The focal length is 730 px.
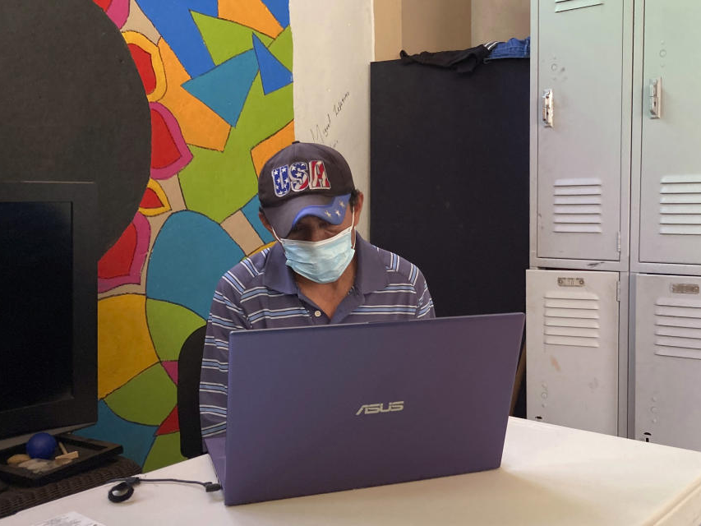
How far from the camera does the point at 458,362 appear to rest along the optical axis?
1.05 meters

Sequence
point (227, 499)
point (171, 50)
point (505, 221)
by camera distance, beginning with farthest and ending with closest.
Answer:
point (505, 221), point (171, 50), point (227, 499)

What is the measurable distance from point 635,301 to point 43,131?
194 centimetres

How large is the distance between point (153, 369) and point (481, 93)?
1695 mm

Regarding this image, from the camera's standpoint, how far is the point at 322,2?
9.96 ft

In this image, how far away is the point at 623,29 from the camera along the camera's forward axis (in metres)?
2.48

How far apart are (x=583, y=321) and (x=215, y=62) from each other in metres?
1.58

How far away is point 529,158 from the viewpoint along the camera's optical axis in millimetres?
2822

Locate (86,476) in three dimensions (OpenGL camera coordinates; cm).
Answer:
(-54, -44, -151)

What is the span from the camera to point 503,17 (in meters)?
3.65

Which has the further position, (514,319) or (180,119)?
(180,119)

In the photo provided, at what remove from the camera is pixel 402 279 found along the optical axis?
5.80 ft

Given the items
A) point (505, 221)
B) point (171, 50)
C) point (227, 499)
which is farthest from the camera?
point (505, 221)

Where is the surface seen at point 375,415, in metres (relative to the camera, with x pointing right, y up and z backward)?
(0.04, -0.22, -1.03)

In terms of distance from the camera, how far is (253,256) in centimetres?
174

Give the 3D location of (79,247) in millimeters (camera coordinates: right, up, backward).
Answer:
(-596, 33, -1612)

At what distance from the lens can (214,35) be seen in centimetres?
251

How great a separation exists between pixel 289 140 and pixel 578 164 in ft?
3.58

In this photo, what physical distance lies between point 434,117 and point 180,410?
6.20ft

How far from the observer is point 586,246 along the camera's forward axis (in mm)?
2601

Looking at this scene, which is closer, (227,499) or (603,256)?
(227,499)

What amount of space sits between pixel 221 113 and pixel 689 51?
1.57 meters

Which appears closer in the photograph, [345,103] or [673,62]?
[673,62]
